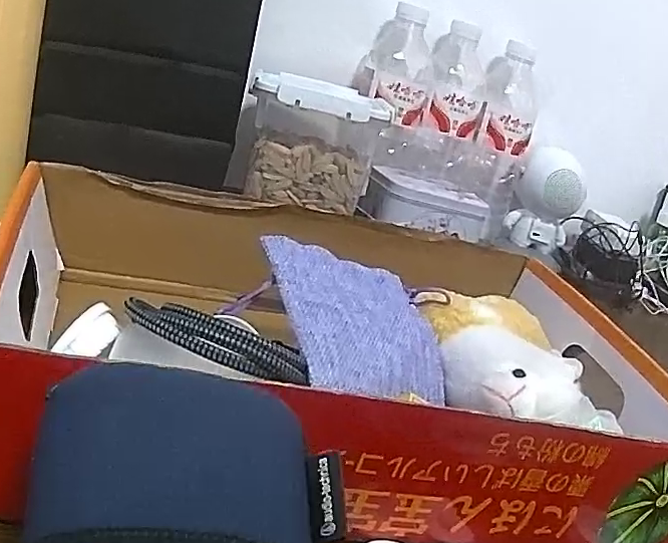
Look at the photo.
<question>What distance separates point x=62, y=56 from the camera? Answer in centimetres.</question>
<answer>That's 57.1 centimetres.</answer>
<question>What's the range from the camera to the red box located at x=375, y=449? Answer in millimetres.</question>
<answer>Roughly 249 millimetres from the viewpoint.</answer>
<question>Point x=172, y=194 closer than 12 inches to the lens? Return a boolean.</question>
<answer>False</answer>
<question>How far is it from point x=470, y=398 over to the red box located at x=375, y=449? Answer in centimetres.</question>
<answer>Around 11.1 centimetres, point to point.</answer>
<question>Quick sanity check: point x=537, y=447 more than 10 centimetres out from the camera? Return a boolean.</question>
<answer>True</answer>
